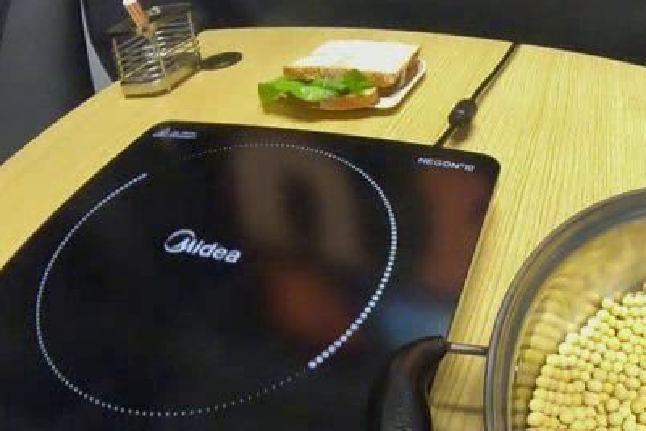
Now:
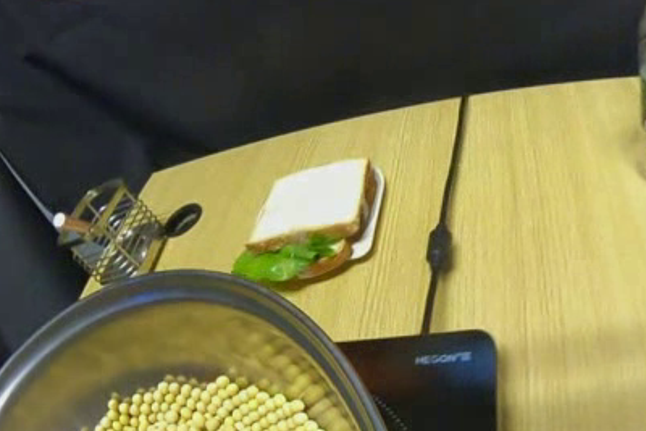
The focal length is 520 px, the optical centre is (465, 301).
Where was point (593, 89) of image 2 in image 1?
[635, 70]
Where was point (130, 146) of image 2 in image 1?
[190, 11]
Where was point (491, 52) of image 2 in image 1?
[556, 11]
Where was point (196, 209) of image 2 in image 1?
[237, 55]
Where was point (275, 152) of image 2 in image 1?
[328, 34]
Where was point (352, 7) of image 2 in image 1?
out of view
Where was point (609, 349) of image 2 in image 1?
hidden
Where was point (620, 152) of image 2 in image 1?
out of view
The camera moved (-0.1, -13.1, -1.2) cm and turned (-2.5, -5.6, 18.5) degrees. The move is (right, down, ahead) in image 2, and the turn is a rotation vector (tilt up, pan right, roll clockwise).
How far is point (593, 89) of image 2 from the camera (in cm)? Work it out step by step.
Match in image 1: (635, 70)
Lens distortion: too large to triangulate
Depth by eye ≈ 54.0 cm
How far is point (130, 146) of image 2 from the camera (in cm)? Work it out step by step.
Match in image 1: (190, 11)
Lens distortion: too large to triangulate
Depth by eye ≈ 71.8 cm
